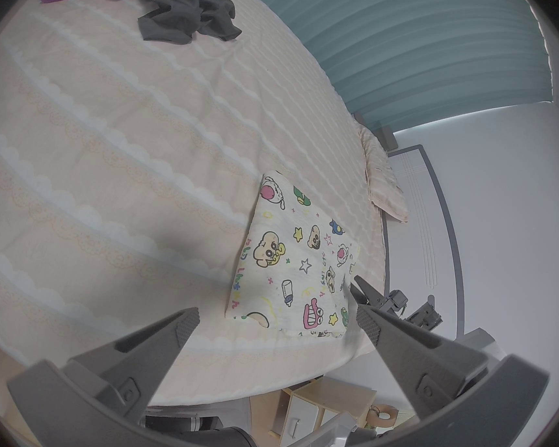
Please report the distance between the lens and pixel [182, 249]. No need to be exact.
Approximately 15 centimeters.

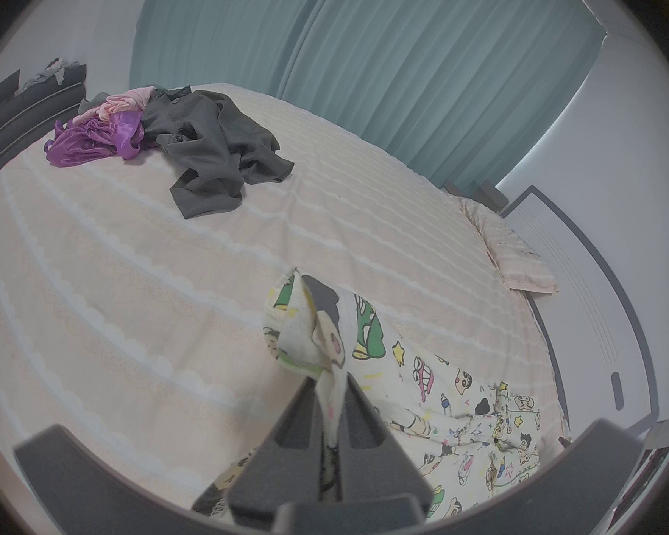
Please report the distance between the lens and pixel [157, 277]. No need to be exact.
Approximately 16 centimeters.

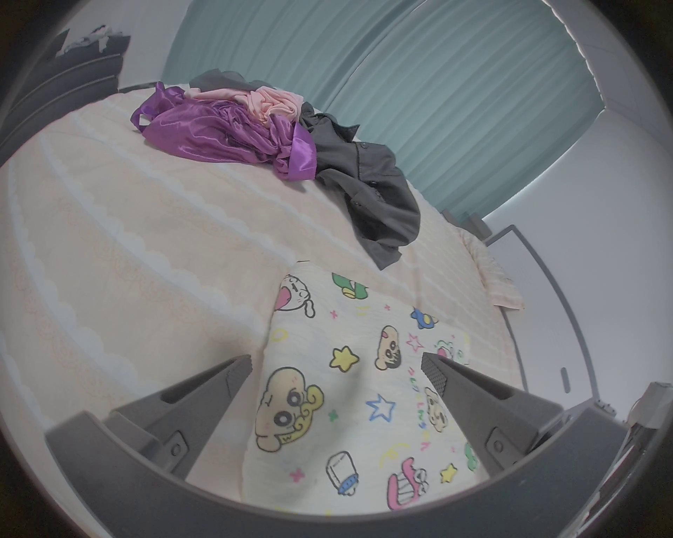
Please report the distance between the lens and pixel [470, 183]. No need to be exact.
Approximately 128 centimeters.

